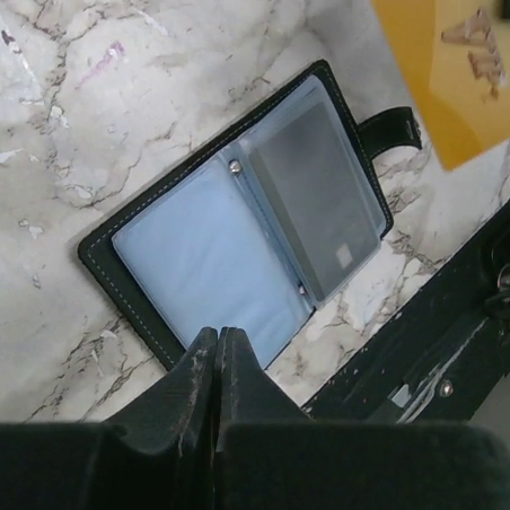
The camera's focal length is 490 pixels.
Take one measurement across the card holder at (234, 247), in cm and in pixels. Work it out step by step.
Real size: about 9.9 cm
Edge pixels: (211, 141), (332, 296)
Apparent size = sqrt((332 - 211)^2 + (296 - 141)^2) = 197 px
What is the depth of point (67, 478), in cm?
3.1
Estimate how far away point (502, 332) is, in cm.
37.7
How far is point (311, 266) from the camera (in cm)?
24.3
